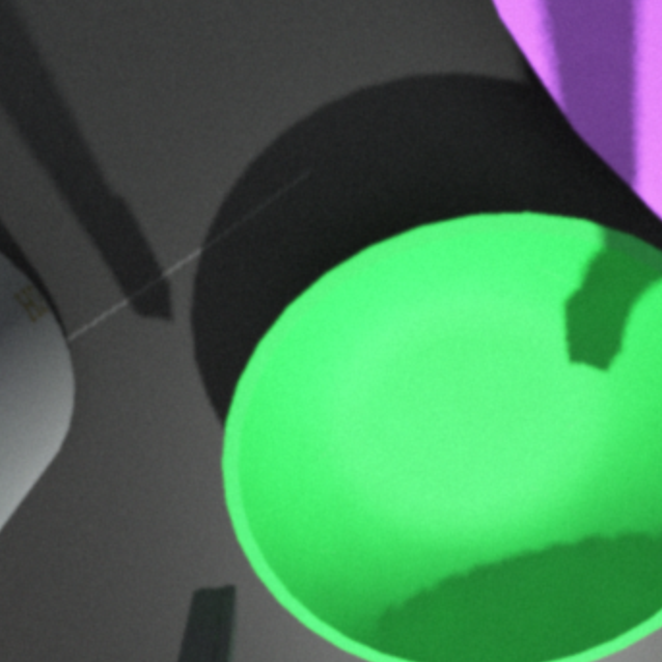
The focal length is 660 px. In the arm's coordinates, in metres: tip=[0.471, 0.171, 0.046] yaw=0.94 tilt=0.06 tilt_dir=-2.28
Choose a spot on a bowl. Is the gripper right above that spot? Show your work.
Bowl: at (496, 446)
Where the gripper would land: (429, 470)
Gap right in the image ≈ 0.014 m
Gap up in the image ≈ 0.006 m
Image right, in the arm's axes = (cos(yaw), sin(yaw)) = (cos(0.94), sin(0.94)) = (0.590, 0.808)
Image up, in the arm's axes = (-sin(yaw), cos(yaw)) = (-0.808, 0.590)
Move = gap right · image right + gap up · image up = 0.014 · (0.590, 0.808) + 0.006 · (-0.808, 0.590) = (0.003, 0.015) m
New position = tip + move = (0.471, 0.171) + (0.003, 0.015) = (0.474, 0.186) m
Length of the move = √(0.003² + 0.015²) = 0.015 m
Lined up (within 0.02 m)? 0.015 < 0.02, so yes
